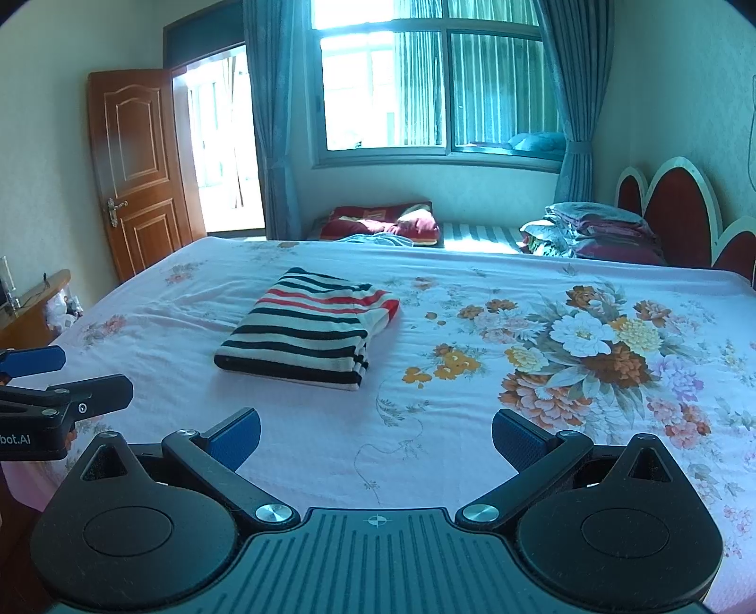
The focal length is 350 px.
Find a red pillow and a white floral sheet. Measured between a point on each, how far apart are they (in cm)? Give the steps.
Red pillow: at (410, 220), depth ~ 184.8 cm
White floral sheet: at (607, 350), depth ~ 50.7 cm
Difference across the image ~ 64.7 cm
Depth difference = 184.8 - 50.7 = 134.1 cm
Total distance = sqrt(difference across the image**2 + depth difference**2) = sqrt(64.7**2 + 134.1**2) = 148.9 cm
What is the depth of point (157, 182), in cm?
214.2
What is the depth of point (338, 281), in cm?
70.6
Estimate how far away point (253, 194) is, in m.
3.806
